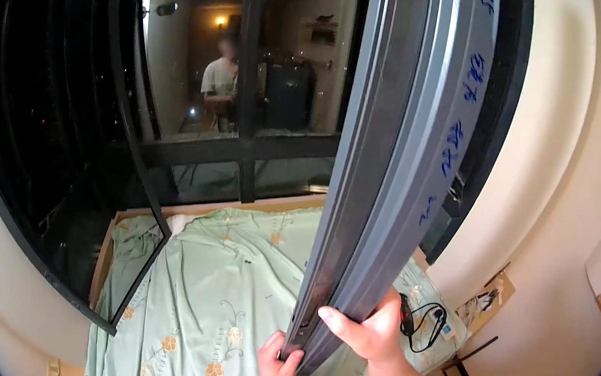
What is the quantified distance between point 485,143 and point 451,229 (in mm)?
377

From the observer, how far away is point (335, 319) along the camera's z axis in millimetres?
198

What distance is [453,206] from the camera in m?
0.798

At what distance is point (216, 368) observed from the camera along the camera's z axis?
55.0 cm

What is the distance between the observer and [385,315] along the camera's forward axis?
0.206 metres

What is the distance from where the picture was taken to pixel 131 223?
0.919 meters

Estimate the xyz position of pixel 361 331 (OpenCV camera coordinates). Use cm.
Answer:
(6.0, 14.2, 19.4)

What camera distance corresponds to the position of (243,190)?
109.1 centimetres

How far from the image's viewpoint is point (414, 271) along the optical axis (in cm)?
93.3

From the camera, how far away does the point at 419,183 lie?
4.90 inches

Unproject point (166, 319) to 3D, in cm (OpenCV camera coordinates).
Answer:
(-48.0, 47.7, 64.0)

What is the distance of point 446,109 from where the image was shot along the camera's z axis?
0.101 metres

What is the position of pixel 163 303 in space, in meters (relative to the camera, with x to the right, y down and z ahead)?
(-0.513, 0.439, 0.689)
